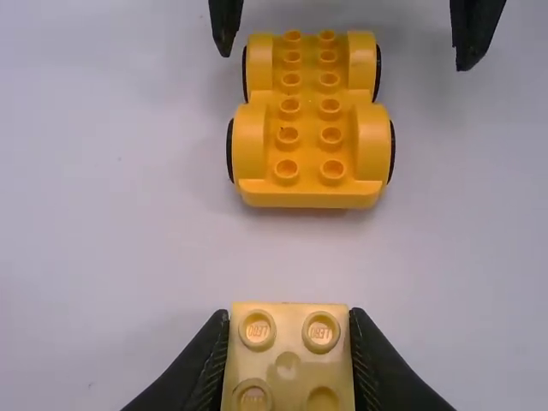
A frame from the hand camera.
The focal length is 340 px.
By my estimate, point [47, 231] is 0.134m from the camera.
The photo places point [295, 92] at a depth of 0.141m.
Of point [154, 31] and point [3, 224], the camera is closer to point [3, 224].
